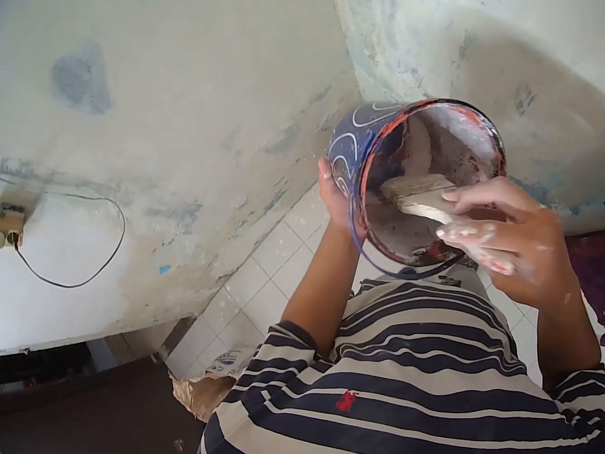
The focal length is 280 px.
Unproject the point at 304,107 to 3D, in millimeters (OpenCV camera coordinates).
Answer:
(-5, -453, 995)

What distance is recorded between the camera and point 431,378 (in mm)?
216

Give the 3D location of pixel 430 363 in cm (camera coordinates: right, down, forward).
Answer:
(13.0, 14.6, 24.5)

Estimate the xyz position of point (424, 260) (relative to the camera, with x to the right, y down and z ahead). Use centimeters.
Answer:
(11.8, 3.3, 25.2)

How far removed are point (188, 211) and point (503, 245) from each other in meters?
1.003

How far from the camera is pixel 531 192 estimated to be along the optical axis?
0.567 meters

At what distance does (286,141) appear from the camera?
3.641 feet

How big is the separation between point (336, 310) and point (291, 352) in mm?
104

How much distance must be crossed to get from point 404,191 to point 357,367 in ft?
0.624

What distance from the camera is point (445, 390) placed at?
0.192m

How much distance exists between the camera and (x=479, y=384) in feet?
0.614

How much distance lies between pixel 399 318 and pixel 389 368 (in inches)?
4.72

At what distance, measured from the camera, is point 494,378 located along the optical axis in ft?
0.616

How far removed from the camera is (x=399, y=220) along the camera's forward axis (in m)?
0.337

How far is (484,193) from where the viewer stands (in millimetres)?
174

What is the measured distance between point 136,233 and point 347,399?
2.810ft

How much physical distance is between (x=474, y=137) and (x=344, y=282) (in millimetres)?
276

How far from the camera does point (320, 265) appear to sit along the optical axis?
1.346ft
